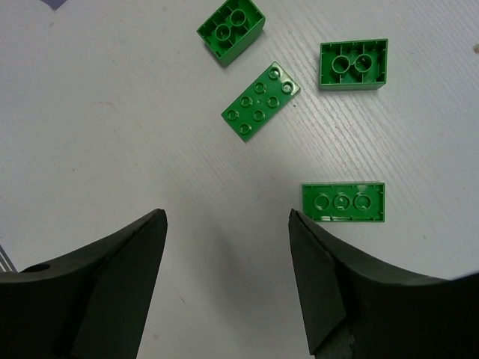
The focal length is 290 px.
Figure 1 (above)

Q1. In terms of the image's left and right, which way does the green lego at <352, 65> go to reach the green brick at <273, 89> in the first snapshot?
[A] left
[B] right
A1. [A]

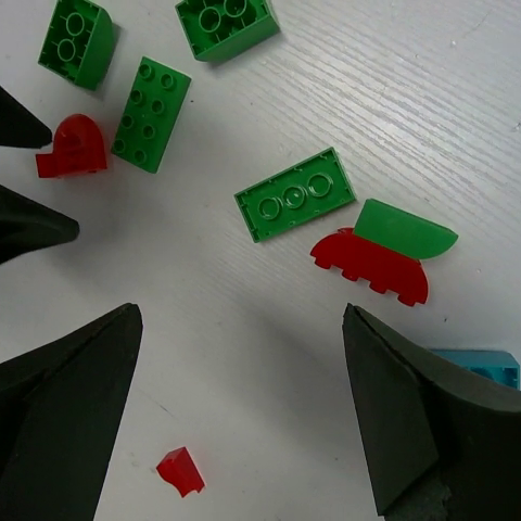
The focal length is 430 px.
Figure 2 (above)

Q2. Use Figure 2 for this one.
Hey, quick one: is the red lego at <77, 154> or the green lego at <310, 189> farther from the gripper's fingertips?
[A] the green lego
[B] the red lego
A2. [B]

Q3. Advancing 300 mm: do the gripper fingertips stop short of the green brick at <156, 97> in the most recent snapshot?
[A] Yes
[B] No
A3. [B]

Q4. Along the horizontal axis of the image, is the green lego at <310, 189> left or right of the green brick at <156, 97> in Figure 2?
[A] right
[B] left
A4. [A]

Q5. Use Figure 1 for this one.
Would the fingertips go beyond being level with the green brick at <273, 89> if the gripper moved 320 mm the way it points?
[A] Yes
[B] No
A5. [A]

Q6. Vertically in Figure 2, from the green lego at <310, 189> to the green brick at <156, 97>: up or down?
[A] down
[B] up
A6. [B]

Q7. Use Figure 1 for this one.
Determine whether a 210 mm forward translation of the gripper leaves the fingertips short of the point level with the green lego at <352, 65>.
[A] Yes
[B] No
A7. [B]

